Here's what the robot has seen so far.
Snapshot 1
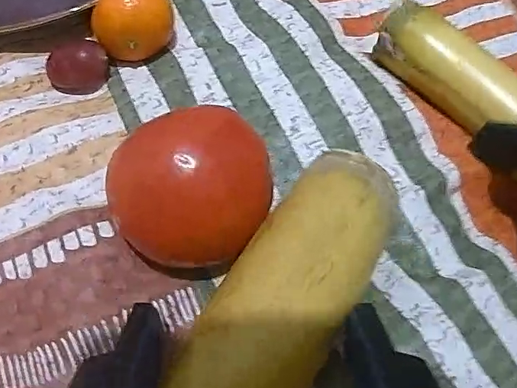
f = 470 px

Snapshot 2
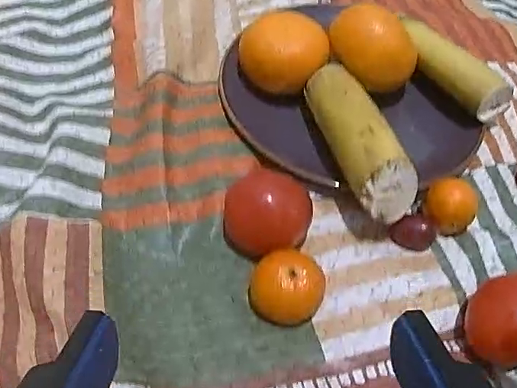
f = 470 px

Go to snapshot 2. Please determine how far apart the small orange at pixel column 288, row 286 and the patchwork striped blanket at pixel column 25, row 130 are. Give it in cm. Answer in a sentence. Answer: It comes to 21.1 cm.
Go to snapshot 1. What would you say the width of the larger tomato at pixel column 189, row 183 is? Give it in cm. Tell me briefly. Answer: 4.8 cm
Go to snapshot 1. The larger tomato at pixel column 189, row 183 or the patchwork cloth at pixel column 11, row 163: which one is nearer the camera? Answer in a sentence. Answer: The larger tomato is closer.
